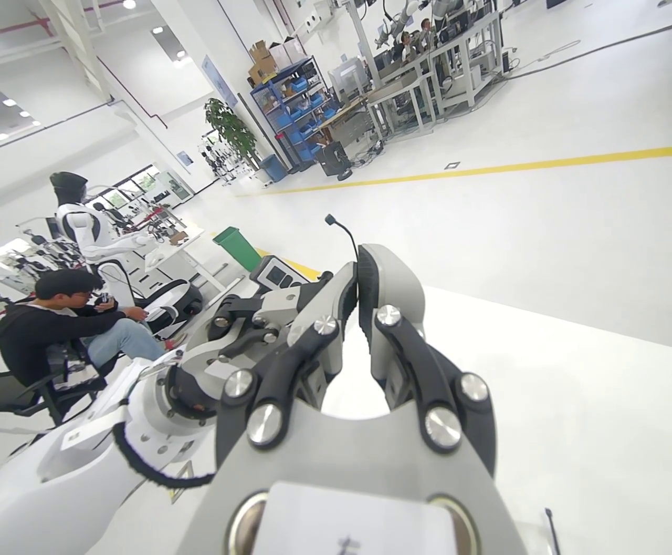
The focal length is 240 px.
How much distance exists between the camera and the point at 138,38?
4940mm

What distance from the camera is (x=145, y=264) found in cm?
219.3

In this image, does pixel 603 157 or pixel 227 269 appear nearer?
pixel 603 157

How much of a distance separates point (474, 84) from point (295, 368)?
13.879 feet

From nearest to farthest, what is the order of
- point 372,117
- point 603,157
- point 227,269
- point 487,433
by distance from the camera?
point 487,433
point 603,157
point 227,269
point 372,117

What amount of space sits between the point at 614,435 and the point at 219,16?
20.876ft

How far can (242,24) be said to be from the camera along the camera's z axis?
13.890 feet

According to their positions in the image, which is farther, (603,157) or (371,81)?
(371,81)

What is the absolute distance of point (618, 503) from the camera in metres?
0.22

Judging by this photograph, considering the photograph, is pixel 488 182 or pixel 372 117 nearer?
pixel 488 182

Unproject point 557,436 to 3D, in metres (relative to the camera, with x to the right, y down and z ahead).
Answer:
(0.233, 0.205, 0.271)

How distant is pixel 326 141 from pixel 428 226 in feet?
10.71

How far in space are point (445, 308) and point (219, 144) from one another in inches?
272.39

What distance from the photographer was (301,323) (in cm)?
8.8

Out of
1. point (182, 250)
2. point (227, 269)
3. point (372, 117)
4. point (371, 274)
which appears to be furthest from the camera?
point (372, 117)

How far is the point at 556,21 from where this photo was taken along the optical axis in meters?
4.03

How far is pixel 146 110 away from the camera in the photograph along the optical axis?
5314 millimetres

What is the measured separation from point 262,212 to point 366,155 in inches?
80.94

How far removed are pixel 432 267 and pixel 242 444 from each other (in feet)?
4.95

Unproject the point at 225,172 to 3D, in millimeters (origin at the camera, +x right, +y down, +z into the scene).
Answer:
(-3347, -2226, 5976)

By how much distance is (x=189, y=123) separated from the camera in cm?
570.8

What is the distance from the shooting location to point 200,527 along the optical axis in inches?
1.75

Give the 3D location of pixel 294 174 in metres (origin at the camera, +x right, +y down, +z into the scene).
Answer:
(-1.349, -1.877, 5.136)
